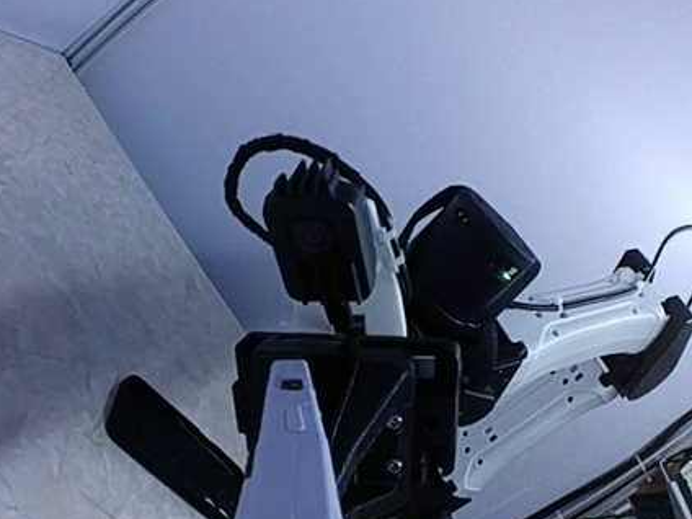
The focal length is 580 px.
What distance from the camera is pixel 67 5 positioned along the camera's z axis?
0.705m

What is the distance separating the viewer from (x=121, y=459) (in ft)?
1.240

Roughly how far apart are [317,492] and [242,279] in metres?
0.765

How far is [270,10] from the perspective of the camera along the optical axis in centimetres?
78.9

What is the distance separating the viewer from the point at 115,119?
0.828 metres

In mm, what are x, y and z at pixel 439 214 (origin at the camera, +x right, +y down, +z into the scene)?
(51, -24, 310)

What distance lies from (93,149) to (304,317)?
1.736ft

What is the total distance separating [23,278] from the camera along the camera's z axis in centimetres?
39.9

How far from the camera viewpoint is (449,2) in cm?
75.7

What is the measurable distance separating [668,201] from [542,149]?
20.4 centimetres

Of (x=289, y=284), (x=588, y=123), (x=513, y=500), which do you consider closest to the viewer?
(x=289, y=284)

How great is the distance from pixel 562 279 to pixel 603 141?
20.2 cm

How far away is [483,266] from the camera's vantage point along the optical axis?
0.299m

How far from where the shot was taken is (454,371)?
23.9 cm

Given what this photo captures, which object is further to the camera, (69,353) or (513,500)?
(513,500)

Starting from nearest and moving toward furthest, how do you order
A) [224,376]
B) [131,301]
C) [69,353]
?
[69,353] < [131,301] < [224,376]

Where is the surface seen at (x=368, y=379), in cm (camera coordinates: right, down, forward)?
(0.9, 4.5, 21.6)

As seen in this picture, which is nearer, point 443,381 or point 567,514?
point 443,381

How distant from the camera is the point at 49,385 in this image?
35.8cm

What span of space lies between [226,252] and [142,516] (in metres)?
0.501

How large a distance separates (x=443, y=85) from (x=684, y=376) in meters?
0.554

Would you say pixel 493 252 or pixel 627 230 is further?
pixel 627 230

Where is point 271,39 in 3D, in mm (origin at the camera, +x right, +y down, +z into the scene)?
(-102, -318, 791)
